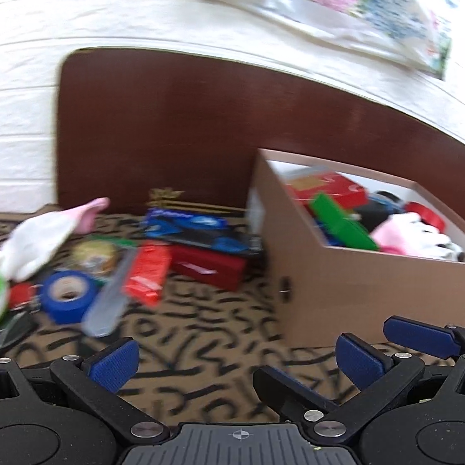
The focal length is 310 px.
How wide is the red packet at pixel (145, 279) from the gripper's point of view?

38 millimeters.

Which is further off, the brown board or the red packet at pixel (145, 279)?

The brown board.

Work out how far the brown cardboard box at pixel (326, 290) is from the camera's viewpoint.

252 millimeters.

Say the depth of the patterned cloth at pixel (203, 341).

277 millimeters.

